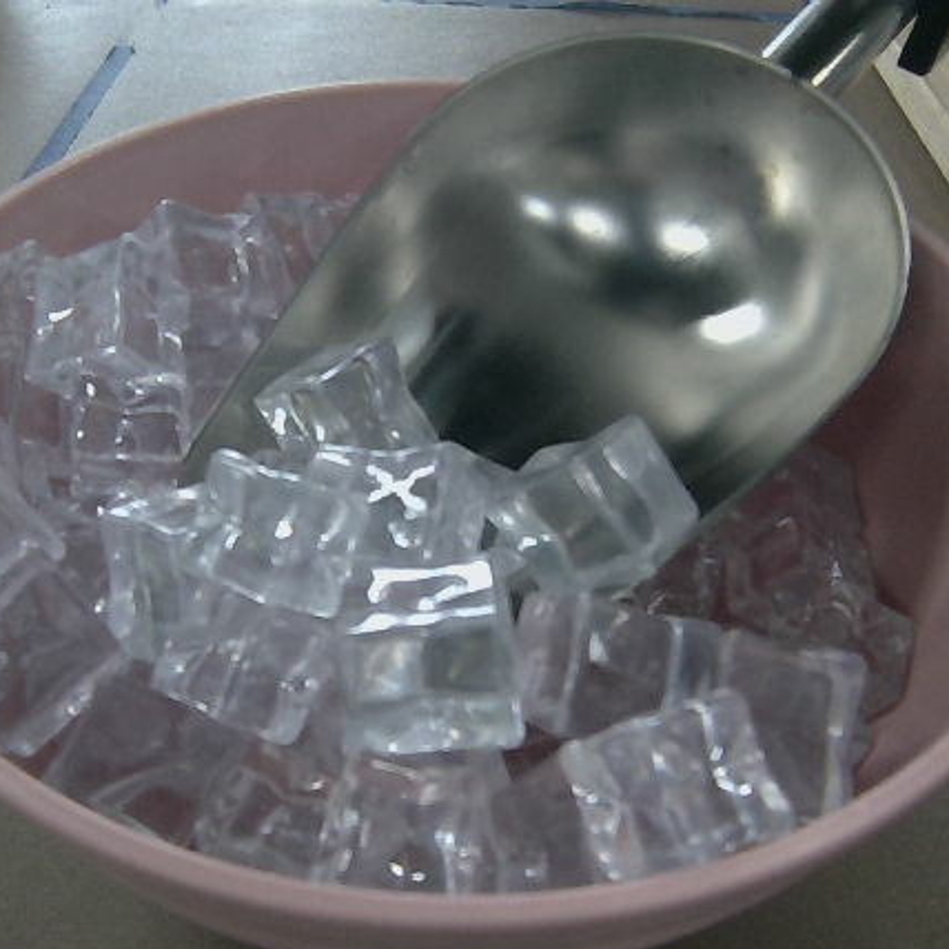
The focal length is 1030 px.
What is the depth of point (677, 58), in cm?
20.2
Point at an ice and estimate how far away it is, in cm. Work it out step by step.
Pixel: (597, 511)
Edges: (553, 448), (638, 580)
Size in the image = √((638 − 553)² + (580 − 448)²) = 157 px
Real size ≈ 2.7 cm
Depth = focal length × real size ÷ size in the image = 1030 × 2.7 ÷ 157 = 17.7 cm
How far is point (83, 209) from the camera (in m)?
0.22
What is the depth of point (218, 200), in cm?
23.5
